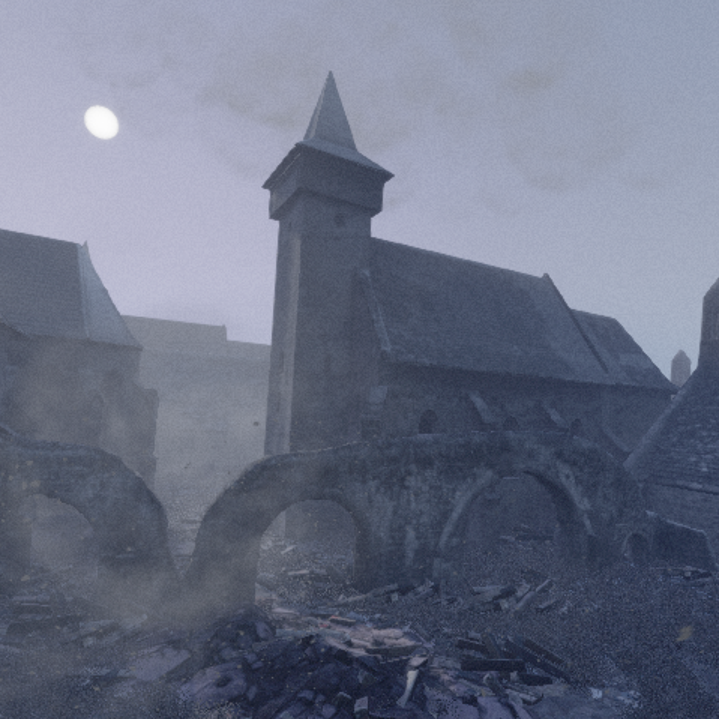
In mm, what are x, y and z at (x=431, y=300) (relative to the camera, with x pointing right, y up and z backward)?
(3270, 2586, -21468)

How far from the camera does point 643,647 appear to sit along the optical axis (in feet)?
35.7

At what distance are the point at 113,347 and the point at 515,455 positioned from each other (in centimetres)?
1786

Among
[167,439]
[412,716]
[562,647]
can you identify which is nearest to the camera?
[412,716]

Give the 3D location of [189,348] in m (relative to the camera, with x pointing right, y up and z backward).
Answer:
(-18.07, 1.03, -52.75)

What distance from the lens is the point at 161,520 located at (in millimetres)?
12320

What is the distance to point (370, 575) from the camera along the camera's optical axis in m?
12.8

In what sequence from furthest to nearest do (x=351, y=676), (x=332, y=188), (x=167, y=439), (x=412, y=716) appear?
(x=167, y=439)
(x=332, y=188)
(x=351, y=676)
(x=412, y=716)

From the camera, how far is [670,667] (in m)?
9.65

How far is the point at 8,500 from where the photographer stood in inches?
482

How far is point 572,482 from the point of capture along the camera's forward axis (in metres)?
15.8

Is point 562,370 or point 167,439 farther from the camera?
point 167,439

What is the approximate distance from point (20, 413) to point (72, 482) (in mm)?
8484

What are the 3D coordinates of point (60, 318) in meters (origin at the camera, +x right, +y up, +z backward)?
(-12.50, 1.66, -21.02)

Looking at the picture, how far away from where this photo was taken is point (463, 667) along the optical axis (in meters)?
9.54

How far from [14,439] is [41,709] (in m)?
6.09

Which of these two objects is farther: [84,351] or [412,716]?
[84,351]

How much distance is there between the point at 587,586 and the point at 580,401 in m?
10.3

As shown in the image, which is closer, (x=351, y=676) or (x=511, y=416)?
(x=351, y=676)

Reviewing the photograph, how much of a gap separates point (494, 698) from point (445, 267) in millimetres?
18903

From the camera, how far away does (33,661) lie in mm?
9039

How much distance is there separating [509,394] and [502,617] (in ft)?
34.6

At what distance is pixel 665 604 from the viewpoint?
12762 millimetres
